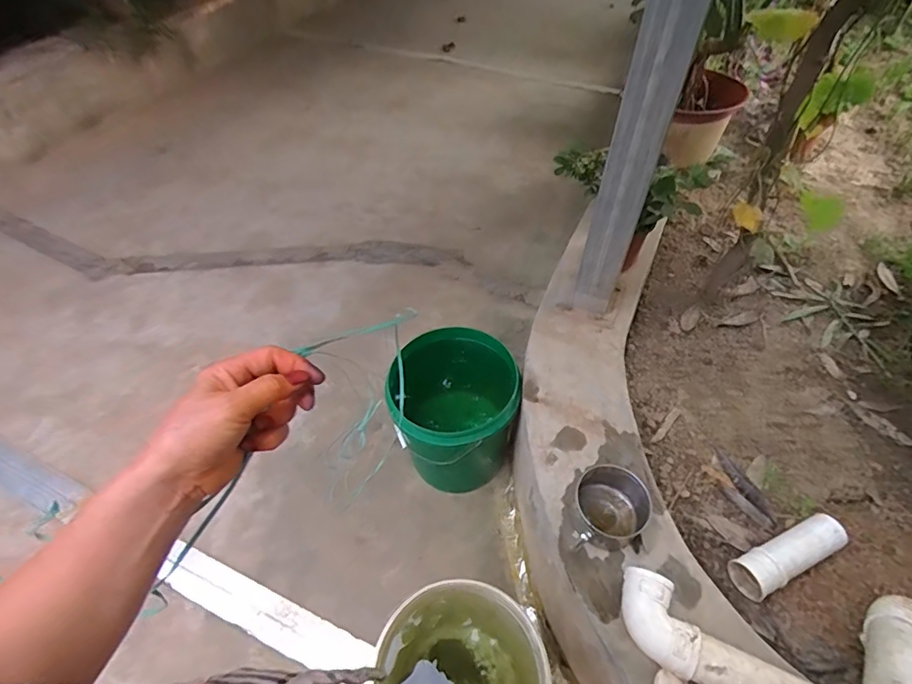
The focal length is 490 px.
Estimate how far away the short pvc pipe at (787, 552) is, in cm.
102.3
